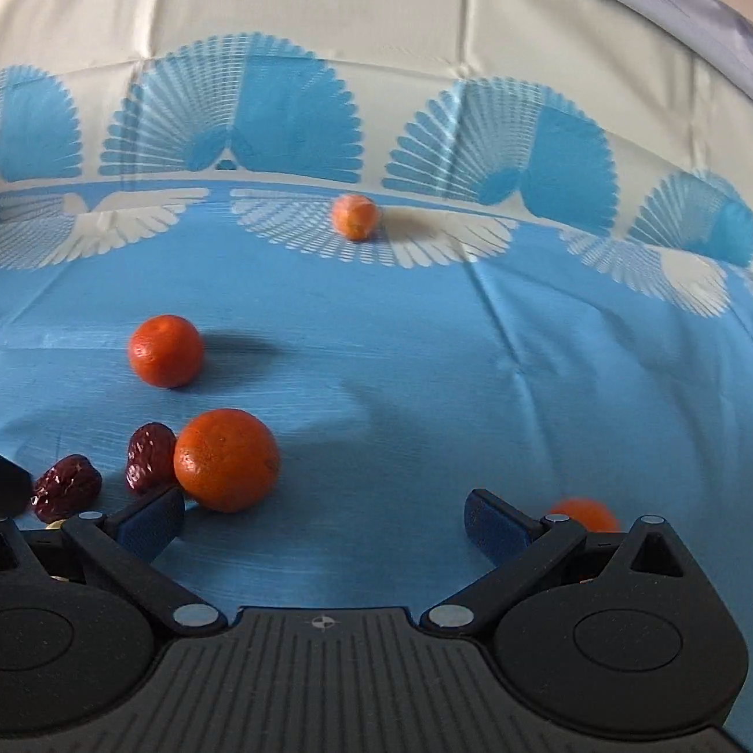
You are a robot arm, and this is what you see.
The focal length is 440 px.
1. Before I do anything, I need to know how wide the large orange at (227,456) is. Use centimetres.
approximately 3.5 cm
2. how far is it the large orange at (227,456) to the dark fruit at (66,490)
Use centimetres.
approximately 6.6 cm
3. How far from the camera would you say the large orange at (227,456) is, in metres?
approximately 0.133 m
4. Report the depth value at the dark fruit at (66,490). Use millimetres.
approximately 135 mm
